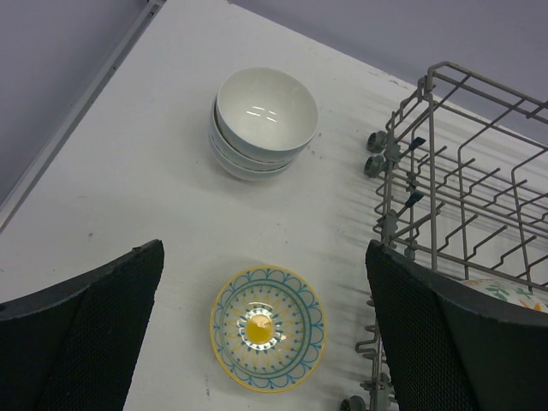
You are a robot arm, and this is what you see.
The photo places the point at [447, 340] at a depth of 8.0 cm.
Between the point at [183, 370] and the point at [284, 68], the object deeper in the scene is the point at [284, 68].
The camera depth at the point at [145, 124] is 44.7 cm.
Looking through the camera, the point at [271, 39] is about 57.5 cm away.
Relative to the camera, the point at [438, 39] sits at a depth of 55.9 cm.
